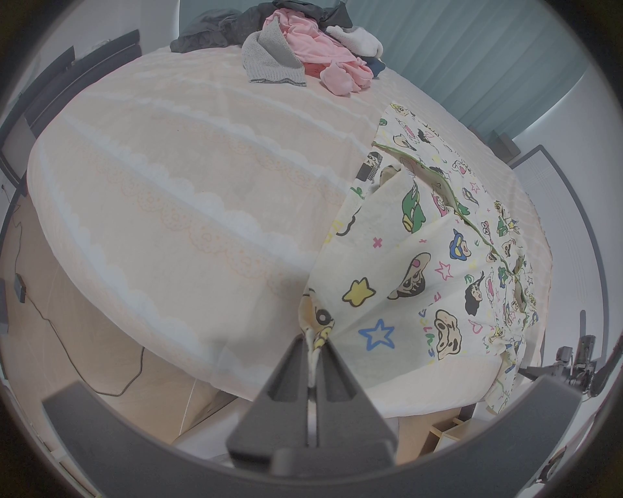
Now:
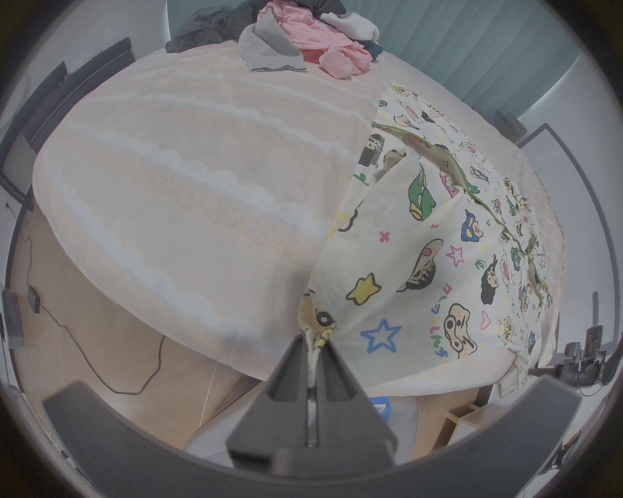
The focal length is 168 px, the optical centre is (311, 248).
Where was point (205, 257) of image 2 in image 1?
[188, 284]
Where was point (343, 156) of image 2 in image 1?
[334, 183]
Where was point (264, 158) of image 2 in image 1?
[252, 182]
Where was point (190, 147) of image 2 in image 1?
[179, 163]
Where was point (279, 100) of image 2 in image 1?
[275, 117]
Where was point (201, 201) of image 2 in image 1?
[186, 224]
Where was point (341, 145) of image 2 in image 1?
[333, 170]
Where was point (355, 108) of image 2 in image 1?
[351, 129]
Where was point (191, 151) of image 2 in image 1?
[179, 168]
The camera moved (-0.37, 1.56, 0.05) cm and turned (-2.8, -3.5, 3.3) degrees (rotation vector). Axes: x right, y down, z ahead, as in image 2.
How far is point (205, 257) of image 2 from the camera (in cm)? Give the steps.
Match in image 1: (188, 284)
Lens distortion: too large to triangulate
Depth ≈ 8.9 cm
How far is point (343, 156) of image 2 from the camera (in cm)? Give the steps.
Match in image 1: (334, 183)
Lens distortion: too large to triangulate
Depth ≈ 13.3 cm
